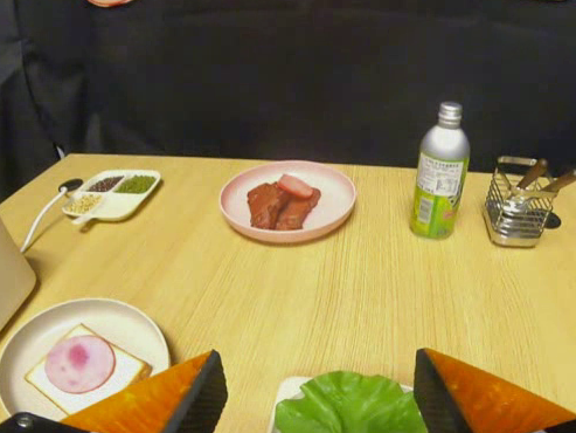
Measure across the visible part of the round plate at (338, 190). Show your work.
Physical size ≈ 20.6 cm
Edge pixels: (220, 201), (354, 201)
Size in the image = 354 - 220 = 134 px
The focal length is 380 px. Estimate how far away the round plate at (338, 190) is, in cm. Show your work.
Distance from the camera = focal length × physical size / size in the image = 380 × 20.6 / 134 = 58.4 cm
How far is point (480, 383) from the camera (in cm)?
10.6
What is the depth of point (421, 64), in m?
0.65
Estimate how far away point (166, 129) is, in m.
0.88
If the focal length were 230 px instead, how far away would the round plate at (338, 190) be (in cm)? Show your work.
Distance from the camera = focal length × physical size / size in the image = 230 × 20.6 / 134 = 35.4 cm
